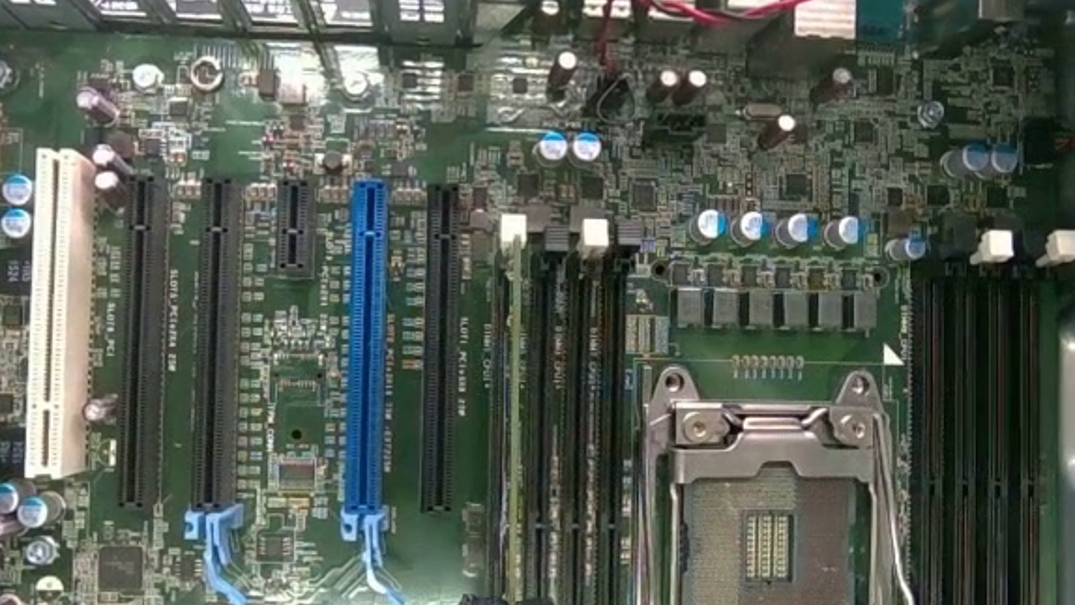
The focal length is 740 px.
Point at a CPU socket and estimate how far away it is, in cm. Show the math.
Pixel: (768, 564)
Endpoints: (635, 542), (899, 547)
Apparent span = sqrt((899 - 635)^2 + (547 - 542)^2) = 264 px
Real span ≈ 7.8 cm
Distance from the camera = focal length * real span / apparent span = 740 * 7.8 / 264 = 21.9 cm
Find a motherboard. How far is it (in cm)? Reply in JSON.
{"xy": [532, 315], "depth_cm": 20.9}
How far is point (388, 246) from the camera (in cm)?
21.0
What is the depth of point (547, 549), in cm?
20.8
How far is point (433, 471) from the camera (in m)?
0.206
